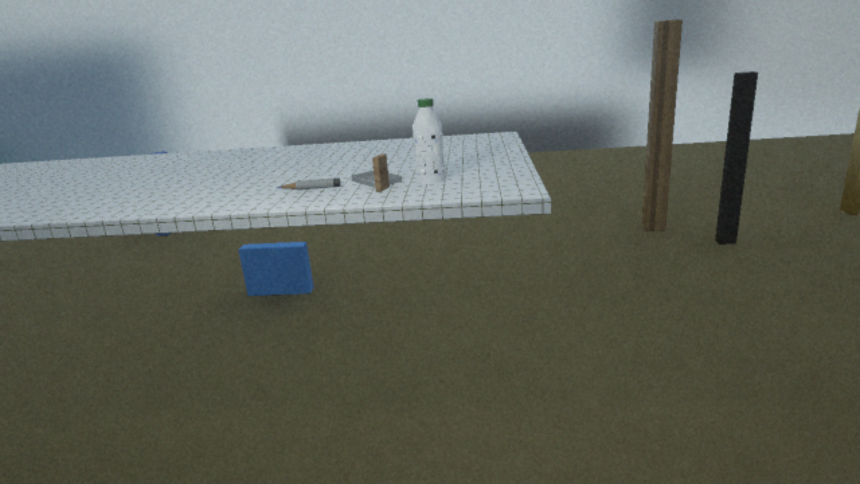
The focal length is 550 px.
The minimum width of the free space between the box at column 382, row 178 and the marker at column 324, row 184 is 9.1 cm.
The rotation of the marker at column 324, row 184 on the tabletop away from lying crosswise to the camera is 3 degrees.
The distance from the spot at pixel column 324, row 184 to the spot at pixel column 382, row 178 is 13.1 cm.
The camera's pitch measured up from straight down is 70 degrees.
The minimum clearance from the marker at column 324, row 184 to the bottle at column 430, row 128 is 15.3 cm.
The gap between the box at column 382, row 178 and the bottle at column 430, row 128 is 5.9 cm.
